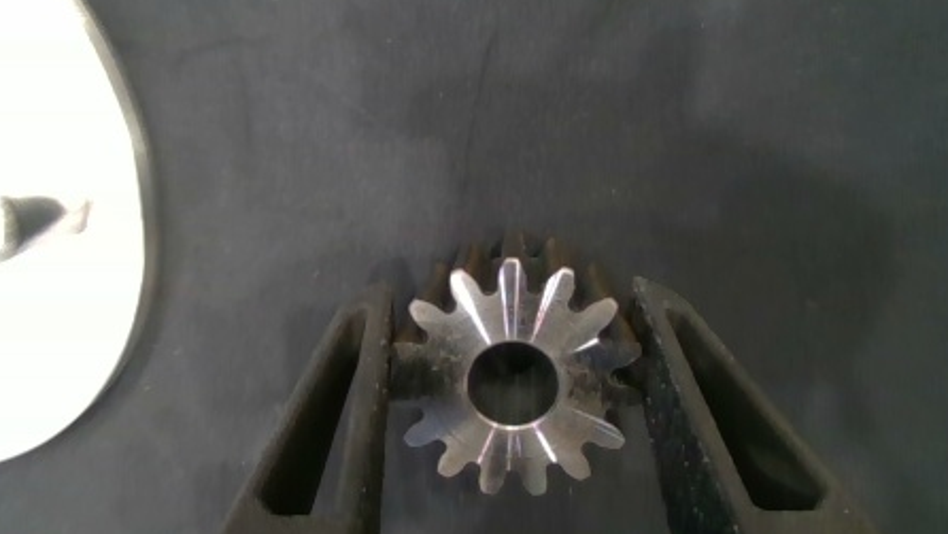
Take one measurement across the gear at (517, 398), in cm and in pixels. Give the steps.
Physical size ≈ 3.5 cm
Endpoints: (514, 470), (523, 268)
Apparent size = √((523 - 514)² + (470 - 268)²) = 202 px
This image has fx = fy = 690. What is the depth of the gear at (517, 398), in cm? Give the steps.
Distance = focal length × physical size / apparent size = 690 × 3.5 / 202 = 12.0 cm
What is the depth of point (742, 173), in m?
0.12
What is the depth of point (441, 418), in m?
0.12
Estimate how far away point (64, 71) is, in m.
0.12
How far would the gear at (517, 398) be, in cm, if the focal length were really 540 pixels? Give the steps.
Distance = focal length × physical size / apparent size = 540 × 3.5 / 202 = 9.4 cm
